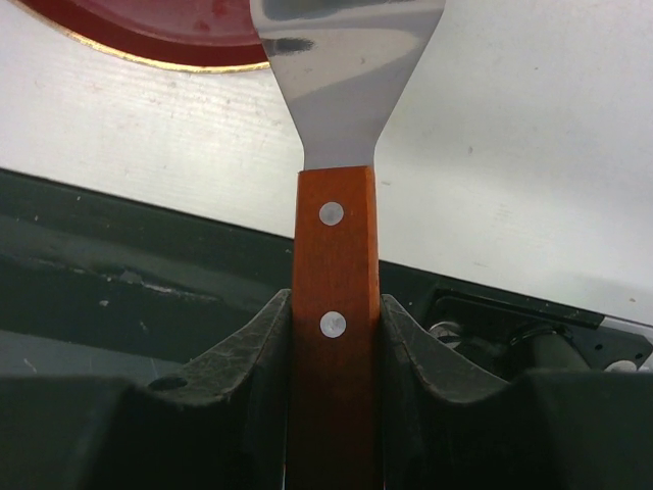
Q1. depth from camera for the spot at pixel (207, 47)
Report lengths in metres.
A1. 0.246 metres

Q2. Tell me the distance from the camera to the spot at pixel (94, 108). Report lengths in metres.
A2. 0.269 metres

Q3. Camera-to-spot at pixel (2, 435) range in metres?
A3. 0.031 metres

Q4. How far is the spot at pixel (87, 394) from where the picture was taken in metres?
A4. 0.033 metres

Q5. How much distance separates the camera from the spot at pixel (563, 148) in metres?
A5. 0.282 metres

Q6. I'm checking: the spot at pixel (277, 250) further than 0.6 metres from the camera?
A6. No

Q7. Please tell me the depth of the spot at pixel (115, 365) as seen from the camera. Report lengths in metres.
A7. 0.364 metres

